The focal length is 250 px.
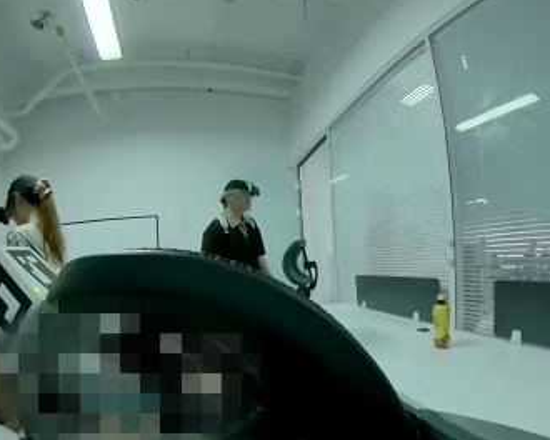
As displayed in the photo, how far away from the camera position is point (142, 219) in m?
2.66

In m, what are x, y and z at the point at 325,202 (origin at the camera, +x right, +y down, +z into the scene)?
(0.488, -0.181, 2.490)

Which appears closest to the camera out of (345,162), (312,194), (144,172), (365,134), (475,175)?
(475,175)

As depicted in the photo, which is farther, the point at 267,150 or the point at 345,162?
the point at 267,150

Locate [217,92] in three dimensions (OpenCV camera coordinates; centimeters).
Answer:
(-81.7, -171.5, 350.1)

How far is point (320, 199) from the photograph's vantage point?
2.59m

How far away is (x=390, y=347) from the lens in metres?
0.83

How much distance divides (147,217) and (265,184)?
56.33 inches

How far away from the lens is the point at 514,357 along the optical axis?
1.623ft

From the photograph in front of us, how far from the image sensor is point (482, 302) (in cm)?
78.7

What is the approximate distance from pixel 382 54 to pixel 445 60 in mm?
666

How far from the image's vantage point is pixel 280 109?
11.867ft

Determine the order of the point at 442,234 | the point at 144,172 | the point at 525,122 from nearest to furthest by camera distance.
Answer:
the point at 525,122 → the point at 442,234 → the point at 144,172

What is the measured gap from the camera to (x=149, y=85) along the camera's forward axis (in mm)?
3135

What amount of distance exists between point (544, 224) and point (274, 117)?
11.240ft

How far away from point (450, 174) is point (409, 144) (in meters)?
0.39

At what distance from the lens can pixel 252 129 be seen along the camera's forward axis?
3.49 metres

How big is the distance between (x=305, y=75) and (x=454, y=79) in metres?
2.34

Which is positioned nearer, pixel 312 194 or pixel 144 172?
pixel 312 194

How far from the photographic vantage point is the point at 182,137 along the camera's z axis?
10.908ft

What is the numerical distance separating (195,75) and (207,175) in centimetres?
129.7

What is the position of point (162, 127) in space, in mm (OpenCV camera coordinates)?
(-1439, -1187, 3305)

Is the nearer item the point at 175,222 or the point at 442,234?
the point at 442,234
